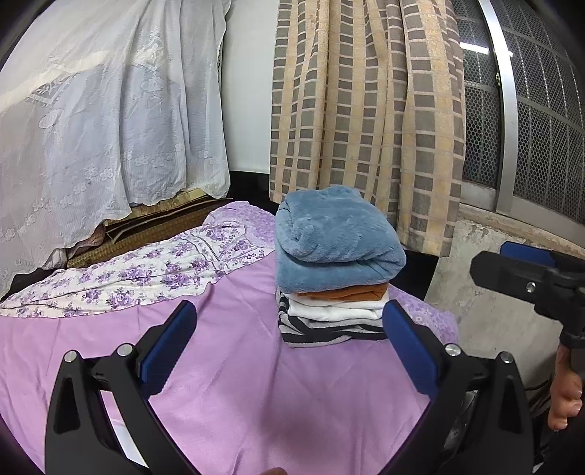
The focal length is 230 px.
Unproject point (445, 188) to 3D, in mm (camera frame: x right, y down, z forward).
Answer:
(309, -103, 358)

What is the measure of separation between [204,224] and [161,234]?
0.556ft

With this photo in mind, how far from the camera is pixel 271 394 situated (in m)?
0.254

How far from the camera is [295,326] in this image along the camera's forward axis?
0.335 m

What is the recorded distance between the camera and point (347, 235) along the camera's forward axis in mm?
265

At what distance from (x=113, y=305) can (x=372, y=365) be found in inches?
20.88

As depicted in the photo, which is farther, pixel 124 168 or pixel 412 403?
pixel 124 168

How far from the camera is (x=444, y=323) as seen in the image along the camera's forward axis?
0.353m

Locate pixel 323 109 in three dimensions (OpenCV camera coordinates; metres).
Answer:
(0.090, -0.346, 0.519)

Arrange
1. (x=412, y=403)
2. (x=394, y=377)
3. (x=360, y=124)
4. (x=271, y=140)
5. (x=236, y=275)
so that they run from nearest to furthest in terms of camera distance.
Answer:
(x=412, y=403)
(x=394, y=377)
(x=236, y=275)
(x=360, y=124)
(x=271, y=140)

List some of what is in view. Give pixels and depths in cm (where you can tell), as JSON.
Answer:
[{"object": "purple sheet", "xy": [238, 373], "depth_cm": 28.3}, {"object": "concrete ledge", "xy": [486, 292]}, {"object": "lace curtain", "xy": [102, 121]}, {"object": "fluffy blue garment", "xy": [336, 234], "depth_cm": 26.4}, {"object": "checked curtain", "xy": [366, 110], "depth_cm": 54.6}]

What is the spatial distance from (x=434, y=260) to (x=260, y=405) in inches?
23.28

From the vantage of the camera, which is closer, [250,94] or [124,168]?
[124,168]

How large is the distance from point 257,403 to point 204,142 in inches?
33.95

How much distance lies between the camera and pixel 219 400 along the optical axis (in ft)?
0.776

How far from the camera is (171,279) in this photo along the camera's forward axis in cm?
46.8

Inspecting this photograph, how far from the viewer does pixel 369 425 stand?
7.93 inches

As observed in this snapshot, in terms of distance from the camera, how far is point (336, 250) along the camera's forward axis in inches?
10.23
